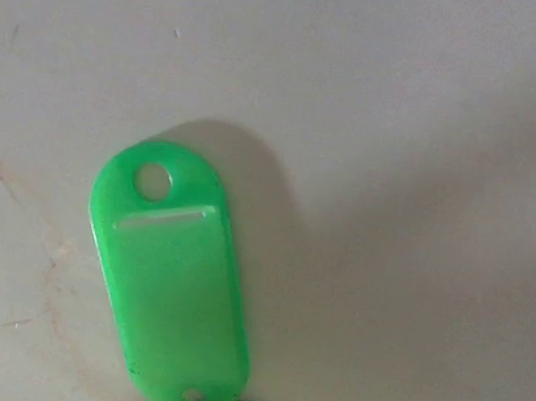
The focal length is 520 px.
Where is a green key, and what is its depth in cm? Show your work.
Pixel: (163, 238)
Endpoints: (108, 291), (235, 266)
Apparent size = sqrt((235 - 108)^2 + (291 - 266)^2) = 129 px
Physical size: about 2.3 cm
Distance = focal length * physical size / apparent size = 520 * 2.3 / 129 = 9.3 cm
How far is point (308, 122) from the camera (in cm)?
7.6
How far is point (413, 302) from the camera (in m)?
0.09
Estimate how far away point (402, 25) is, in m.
0.07
